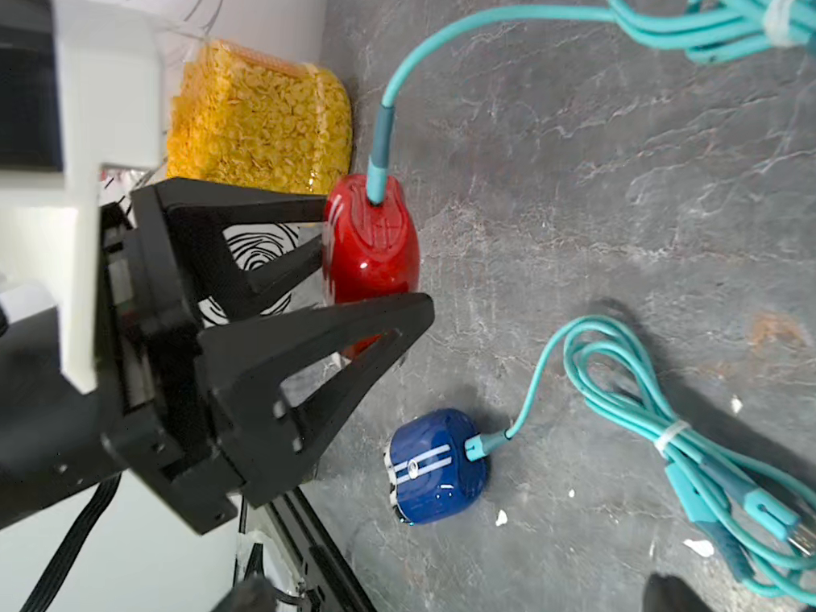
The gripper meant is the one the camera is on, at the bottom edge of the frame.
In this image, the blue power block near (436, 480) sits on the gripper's left.
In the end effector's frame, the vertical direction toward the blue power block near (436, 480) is down.
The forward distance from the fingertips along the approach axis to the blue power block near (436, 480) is 16.5 cm.
